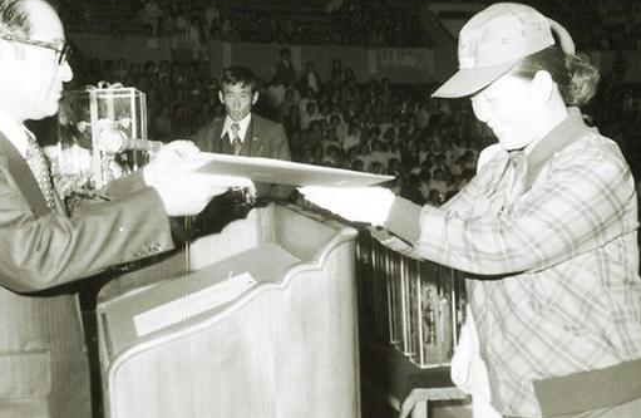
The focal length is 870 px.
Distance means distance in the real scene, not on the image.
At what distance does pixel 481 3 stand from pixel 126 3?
391 inches

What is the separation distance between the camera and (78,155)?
137 inches

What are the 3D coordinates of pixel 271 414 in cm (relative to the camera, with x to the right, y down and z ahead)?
(-10, 43, 185)

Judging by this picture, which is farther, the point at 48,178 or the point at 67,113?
the point at 67,113

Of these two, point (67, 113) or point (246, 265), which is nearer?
point (246, 265)

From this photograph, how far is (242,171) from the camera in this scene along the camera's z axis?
1731 mm

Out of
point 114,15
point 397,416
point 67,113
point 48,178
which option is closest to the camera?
point 48,178

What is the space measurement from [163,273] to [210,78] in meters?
13.5

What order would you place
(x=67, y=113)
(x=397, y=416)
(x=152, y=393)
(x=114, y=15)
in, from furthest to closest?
(x=114, y=15), (x=397, y=416), (x=67, y=113), (x=152, y=393)

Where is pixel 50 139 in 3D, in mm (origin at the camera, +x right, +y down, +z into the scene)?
(-1246, -320, 4044)

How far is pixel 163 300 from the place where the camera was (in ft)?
7.62

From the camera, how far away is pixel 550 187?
183 centimetres

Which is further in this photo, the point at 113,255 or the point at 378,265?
the point at 378,265

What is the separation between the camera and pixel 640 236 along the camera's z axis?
1011 cm

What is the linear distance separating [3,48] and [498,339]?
4.20 ft

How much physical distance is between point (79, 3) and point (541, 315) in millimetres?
15759

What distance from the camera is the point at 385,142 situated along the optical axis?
13771 mm

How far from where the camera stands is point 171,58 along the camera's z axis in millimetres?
15688

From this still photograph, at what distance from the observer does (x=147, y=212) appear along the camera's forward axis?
1794 millimetres

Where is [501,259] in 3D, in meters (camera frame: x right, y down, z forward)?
(0.38, 0.10, 1.82)

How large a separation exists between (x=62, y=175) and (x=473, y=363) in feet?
6.01

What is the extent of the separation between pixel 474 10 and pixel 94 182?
1984 cm

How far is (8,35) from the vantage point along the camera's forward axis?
6.21 feet
